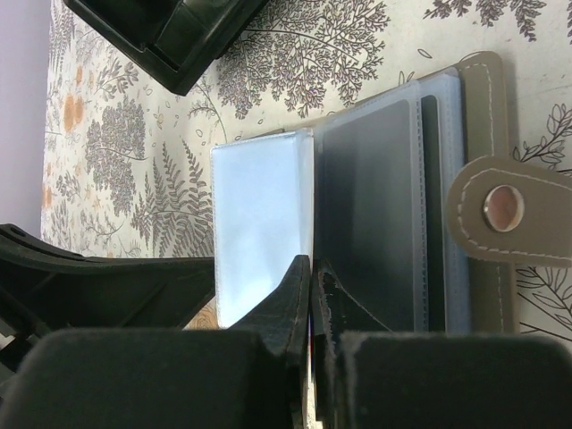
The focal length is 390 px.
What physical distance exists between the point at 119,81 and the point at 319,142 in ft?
0.85

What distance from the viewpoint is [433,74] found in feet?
0.43

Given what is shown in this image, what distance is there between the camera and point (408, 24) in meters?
0.14

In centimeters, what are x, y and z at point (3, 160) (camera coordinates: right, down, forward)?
(-40.1, -7.7, 57.7)

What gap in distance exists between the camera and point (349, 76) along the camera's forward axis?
163mm

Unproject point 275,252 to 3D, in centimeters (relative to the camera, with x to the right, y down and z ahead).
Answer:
(-0.4, 1.8, 18.0)

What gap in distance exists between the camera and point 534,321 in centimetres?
11.1

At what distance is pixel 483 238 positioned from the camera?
0.08 meters

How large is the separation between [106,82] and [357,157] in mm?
318

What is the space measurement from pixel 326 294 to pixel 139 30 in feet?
0.56

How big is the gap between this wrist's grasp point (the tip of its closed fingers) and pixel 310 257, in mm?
5

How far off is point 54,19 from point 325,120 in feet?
1.72

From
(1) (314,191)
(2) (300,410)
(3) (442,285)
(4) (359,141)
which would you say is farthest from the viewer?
(1) (314,191)

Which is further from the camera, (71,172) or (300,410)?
(71,172)

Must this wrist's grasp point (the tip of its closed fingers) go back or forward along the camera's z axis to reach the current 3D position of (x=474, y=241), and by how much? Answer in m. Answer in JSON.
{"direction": "back", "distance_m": 0.070}

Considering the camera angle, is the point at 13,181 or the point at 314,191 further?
the point at 13,181

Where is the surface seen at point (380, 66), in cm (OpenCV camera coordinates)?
(3.8, -5.9, 15.2)

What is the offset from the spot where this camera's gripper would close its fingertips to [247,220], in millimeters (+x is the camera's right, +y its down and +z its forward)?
(-29, -17, 41)

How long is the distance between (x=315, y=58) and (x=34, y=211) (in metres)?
0.59

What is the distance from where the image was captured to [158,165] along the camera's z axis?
0.980 ft

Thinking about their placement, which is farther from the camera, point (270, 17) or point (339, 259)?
point (270, 17)

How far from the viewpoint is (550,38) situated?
0.351ft

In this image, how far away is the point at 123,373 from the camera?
0.106 feet

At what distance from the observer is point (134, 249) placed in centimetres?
33.5

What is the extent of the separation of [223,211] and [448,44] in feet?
0.41

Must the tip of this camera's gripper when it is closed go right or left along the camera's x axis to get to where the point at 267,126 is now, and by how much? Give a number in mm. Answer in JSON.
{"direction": "left", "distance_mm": 20}

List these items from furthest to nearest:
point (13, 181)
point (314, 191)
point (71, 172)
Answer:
point (13, 181) > point (71, 172) > point (314, 191)
